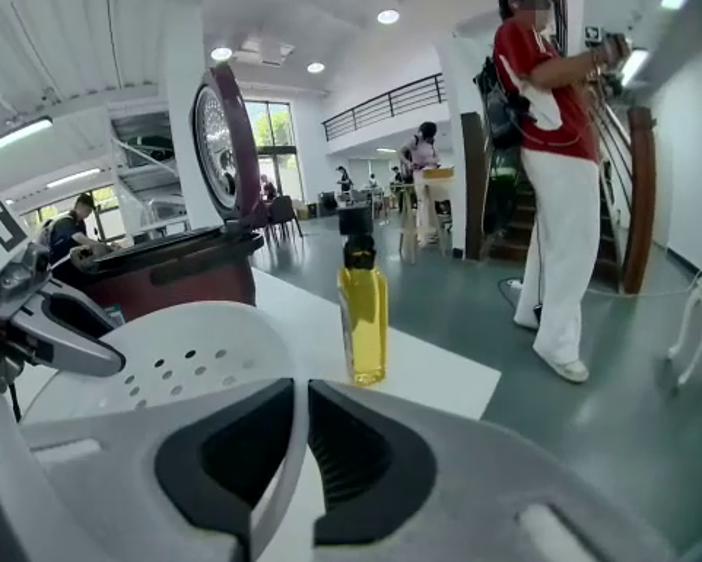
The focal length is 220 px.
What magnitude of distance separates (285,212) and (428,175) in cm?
218.4

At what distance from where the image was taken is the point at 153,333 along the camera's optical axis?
0.471 feet

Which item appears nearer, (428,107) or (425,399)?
(425,399)

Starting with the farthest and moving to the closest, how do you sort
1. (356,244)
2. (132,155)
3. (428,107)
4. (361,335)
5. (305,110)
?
(305,110)
(428,107)
(132,155)
(361,335)
(356,244)

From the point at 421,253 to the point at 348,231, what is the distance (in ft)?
7.650

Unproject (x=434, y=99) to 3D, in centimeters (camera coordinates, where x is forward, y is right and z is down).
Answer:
(429.9, 216.7, -419.5)

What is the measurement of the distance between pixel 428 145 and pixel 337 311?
2.657 meters

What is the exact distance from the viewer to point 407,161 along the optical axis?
2474 millimetres

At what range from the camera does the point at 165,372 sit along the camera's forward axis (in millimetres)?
142

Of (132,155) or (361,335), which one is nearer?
(361,335)

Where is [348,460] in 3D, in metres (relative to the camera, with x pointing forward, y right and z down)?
(0.076, 0.002, 0.072)

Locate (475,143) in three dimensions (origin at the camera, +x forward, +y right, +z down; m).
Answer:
(1.623, 1.098, -1.128)

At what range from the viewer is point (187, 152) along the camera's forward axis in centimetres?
100.4

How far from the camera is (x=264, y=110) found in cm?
519.9

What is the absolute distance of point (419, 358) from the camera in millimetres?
295

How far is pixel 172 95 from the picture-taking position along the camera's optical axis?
2.716 ft

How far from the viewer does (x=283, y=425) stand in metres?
0.090

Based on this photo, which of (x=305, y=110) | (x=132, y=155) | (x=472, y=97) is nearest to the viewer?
(x=132, y=155)

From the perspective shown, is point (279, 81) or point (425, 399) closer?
point (425, 399)

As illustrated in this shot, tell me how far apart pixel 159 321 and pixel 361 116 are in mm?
7090

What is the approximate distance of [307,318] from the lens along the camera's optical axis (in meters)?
0.404

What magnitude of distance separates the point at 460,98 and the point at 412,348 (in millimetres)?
2273

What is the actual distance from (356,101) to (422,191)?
17.107 ft
